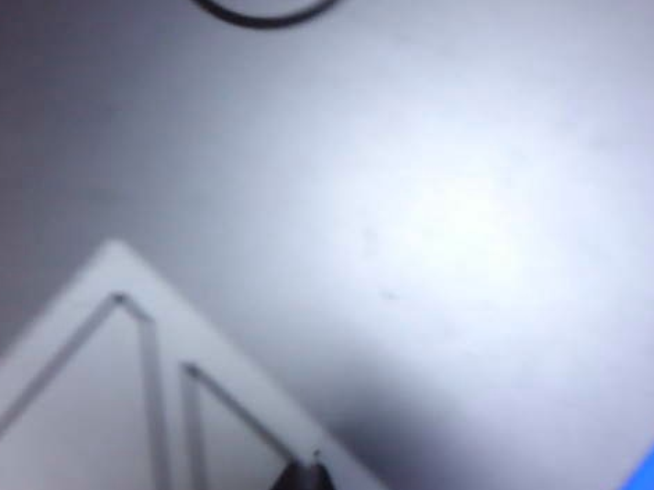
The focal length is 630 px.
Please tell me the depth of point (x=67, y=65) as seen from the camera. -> Around 15.1 cm
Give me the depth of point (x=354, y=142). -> Around 14.5 cm
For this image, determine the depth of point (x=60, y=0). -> Around 15.1 cm
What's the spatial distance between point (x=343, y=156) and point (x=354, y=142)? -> Around 0.4 cm
